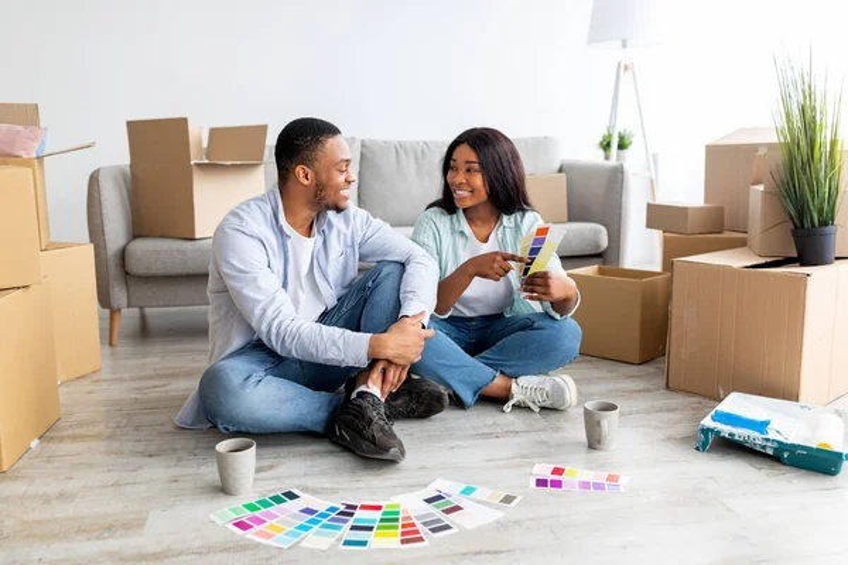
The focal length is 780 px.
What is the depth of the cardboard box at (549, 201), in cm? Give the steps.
Opposite edges: (548, 173), (548, 222)
True span: about 22.9 cm
Apparent span = 222 - 173 = 49 px
Depth = focal length * true span / apparent span = 780 * 22.9 / 49 = 364.5 cm
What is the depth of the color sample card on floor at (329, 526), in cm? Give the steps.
Opposite edges: (309, 548), (357, 503)
True span: about 12.5 cm
Apparent span = sqrt((357 - 309)^2 + (548 - 503)^2) = 66 px
Depth = focal length * true span / apparent span = 780 * 12.5 / 66 = 147.7 cm
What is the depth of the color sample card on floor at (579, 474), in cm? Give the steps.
Opposite edges: (531, 468), (627, 479)
True span: about 21.3 cm
Apparent span = sqrt((627 - 531)^2 + (479 - 468)^2) = 97 px
Depth = focal length * true span / apparent span = 780 * 21.3 / 97 = 171.3 cm
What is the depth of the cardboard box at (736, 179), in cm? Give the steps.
Opposite edges: (762, 126), (726, 230)
True span: about 39.5 cm
Apparent span = sqrt((762 - 726)^2 + (230 - 126)^2) = 110 px
Depth = focal length * true span / apparent span = 780 * 39.5 / 110 = 280.1 cm
